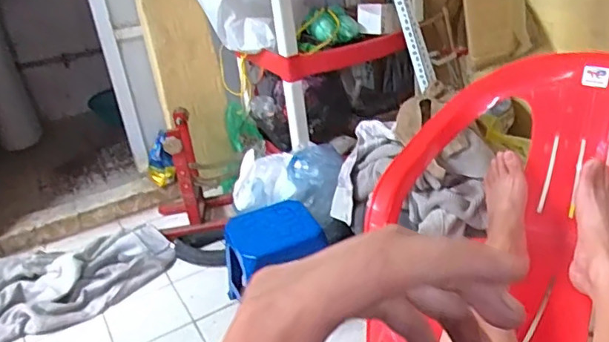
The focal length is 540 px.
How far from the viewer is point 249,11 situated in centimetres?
149.0

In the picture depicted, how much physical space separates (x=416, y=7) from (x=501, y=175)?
2.508ft

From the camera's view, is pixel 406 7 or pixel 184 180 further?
pixel 184 180

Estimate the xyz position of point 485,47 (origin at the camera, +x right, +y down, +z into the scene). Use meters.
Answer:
(0.418, -0.286, 1.219)

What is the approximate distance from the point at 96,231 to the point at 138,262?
0.253 metres

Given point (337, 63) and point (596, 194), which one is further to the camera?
point (337, 63)

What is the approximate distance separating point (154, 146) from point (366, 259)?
1716 mm

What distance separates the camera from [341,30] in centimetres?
150.4

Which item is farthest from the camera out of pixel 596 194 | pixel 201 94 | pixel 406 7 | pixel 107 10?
pixel 201 94

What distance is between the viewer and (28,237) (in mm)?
1637

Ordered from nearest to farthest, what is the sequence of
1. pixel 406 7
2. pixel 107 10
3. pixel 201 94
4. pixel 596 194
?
pixel 596 194
pixel 406 7
pixel 107 10
pixel 201 94

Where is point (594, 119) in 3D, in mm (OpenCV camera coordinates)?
(497, -89, 895)

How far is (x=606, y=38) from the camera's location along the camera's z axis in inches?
50.47

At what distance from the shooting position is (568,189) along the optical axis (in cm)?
94.5

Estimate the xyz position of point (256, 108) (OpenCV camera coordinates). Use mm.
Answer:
(-148, -193, 1684)

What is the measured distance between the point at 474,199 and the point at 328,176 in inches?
18.16

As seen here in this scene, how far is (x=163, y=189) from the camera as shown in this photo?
184.1 centimetres

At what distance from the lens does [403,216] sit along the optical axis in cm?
127.0

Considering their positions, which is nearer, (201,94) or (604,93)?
(604,93)

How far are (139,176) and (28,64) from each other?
54.6 centimetres

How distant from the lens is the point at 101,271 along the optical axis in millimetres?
1524

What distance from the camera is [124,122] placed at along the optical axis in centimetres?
175.9

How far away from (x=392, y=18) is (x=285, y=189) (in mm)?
574
